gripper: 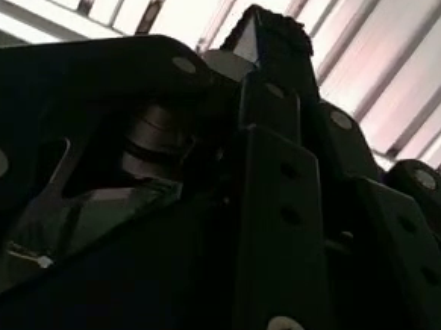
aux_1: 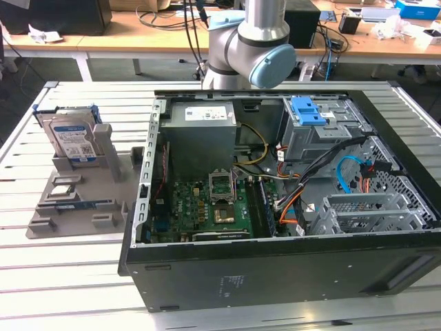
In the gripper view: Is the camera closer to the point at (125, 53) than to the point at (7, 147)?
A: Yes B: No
B
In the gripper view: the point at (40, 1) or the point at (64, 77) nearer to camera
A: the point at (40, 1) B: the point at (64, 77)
B
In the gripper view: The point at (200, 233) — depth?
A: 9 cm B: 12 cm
A
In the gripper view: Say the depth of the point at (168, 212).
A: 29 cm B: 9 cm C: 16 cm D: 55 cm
B
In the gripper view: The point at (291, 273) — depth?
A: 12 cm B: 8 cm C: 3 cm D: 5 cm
B
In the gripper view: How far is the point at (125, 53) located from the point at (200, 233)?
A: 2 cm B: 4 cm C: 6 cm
B
